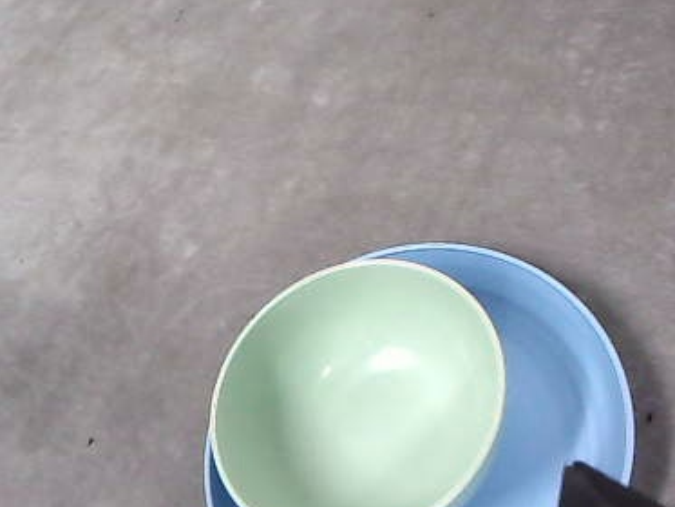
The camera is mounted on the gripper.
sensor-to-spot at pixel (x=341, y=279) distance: 0.40 meters
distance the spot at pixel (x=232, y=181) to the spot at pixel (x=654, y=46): 0.26 meters
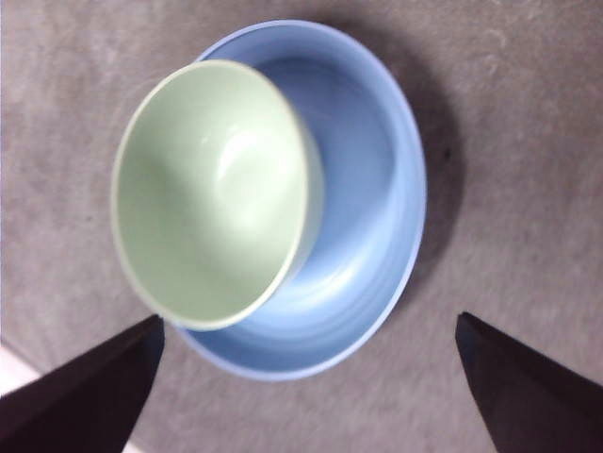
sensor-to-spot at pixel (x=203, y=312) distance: 0.23 meters
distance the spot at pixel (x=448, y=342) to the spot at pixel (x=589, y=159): 0.11 meters
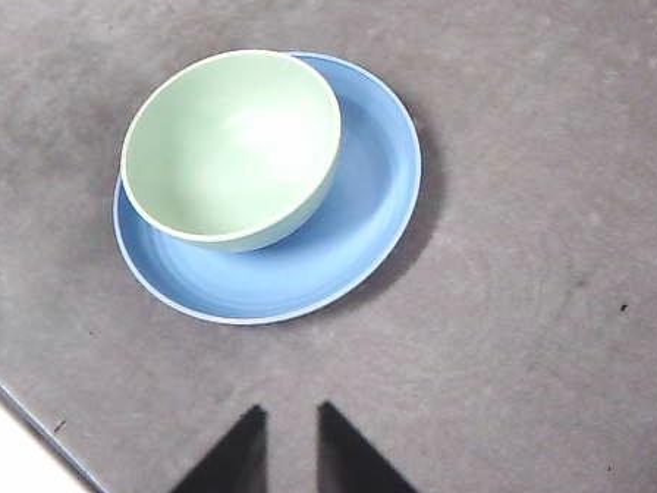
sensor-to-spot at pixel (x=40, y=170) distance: 0.49 meters
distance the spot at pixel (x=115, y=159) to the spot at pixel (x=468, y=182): 0.25 meters
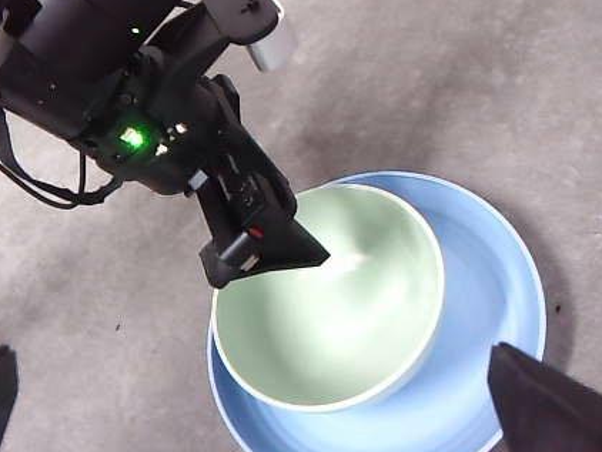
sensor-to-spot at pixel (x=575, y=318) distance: 0.36 meters
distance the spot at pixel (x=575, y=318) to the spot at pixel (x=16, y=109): 0.30 meters
